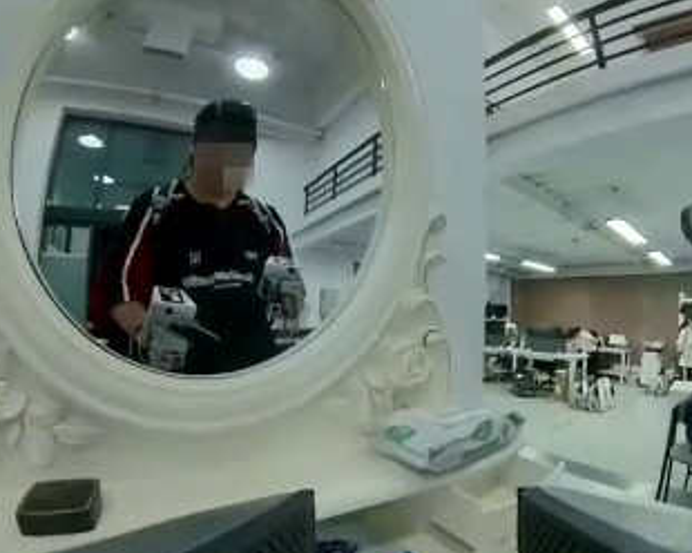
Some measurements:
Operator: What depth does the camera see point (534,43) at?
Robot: 2.577 m
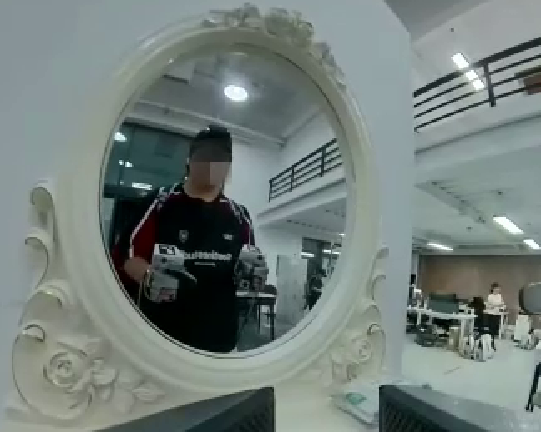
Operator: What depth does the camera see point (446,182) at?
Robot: 2.999 m
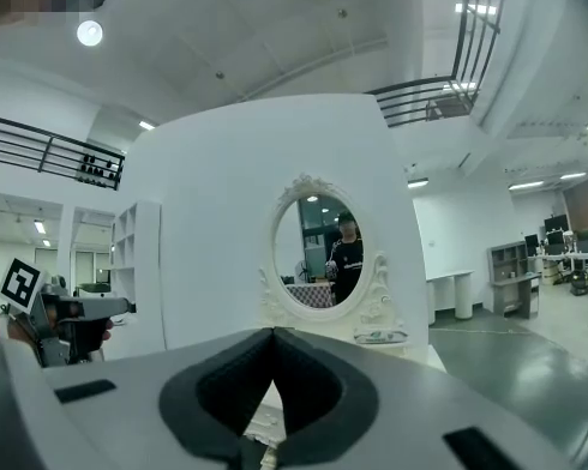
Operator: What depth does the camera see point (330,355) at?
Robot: 0.075 m
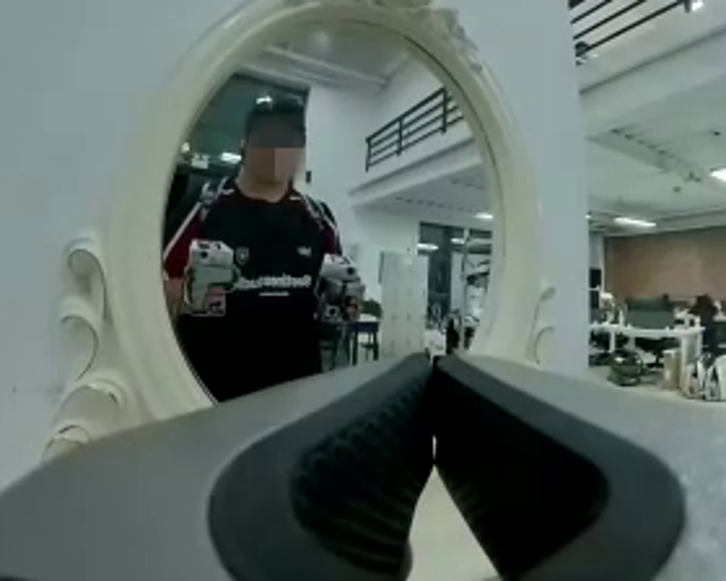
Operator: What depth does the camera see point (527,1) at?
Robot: 0.586 m
